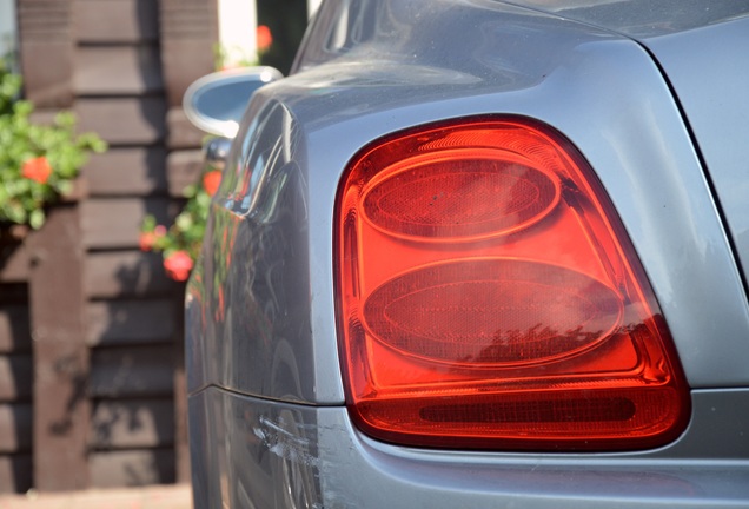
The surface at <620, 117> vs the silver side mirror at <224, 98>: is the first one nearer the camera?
Yes.
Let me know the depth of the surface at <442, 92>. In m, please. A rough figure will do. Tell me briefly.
2.7 metres.
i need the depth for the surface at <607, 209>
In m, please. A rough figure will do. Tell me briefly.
It's roughly 2.6 metres from the lens.
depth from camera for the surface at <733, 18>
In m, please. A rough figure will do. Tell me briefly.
Depth: 2.7 metres.
